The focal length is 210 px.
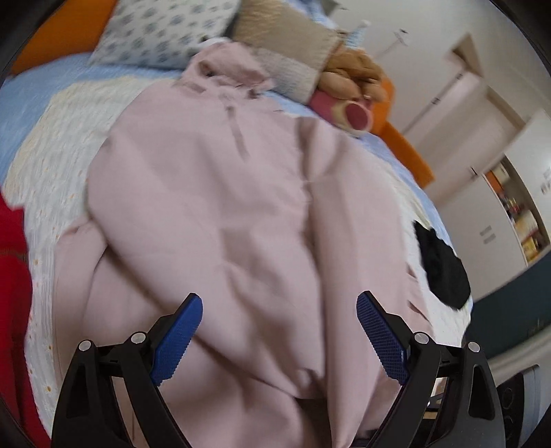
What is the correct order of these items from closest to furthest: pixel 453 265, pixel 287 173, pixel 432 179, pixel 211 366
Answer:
pixel 211 366
pixel 287 173
pixel 453 265
pixel 432 179

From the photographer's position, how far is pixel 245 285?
184 mm

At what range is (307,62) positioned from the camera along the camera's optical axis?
54.3cm

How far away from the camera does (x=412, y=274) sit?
0.36 metres

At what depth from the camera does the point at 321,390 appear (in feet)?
0.49

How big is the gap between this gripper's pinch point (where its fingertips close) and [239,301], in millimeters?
59

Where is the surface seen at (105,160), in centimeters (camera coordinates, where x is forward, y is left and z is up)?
(16.1, 18.6, 8.2)

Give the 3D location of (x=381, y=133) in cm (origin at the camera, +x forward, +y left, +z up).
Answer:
(112.5, -66.1, 65.9)

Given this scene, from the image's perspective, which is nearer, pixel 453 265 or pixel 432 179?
pixel 453 265

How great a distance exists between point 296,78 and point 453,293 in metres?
0.85

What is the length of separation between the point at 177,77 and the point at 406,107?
2.56 m

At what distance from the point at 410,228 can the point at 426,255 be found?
10.3cm

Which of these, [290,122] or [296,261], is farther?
[290,122]

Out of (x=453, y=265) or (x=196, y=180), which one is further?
(x=453, y=265)

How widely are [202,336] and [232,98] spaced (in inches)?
18.23

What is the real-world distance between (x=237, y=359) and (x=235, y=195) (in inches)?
6.75

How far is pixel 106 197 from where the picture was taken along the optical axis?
15.1cm

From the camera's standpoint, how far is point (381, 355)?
78 millimetres

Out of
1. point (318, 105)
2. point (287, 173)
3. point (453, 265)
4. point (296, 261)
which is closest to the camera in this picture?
point (296, 261)

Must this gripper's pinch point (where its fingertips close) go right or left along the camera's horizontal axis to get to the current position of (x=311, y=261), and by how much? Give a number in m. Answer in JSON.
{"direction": "right", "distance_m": 0.036}

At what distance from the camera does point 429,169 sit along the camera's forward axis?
964mm

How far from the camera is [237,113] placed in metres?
0.34

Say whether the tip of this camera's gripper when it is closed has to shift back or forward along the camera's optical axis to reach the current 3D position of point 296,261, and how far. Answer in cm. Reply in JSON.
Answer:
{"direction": "forward", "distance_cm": 8.3}

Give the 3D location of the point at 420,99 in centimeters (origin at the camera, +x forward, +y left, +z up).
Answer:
(168.1, -170.1, 162.9)

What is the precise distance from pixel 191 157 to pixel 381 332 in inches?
10.20

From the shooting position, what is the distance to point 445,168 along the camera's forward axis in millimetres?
1920

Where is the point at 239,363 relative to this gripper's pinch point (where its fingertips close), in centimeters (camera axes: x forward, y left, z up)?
(1.4, 3.0, -6.6)
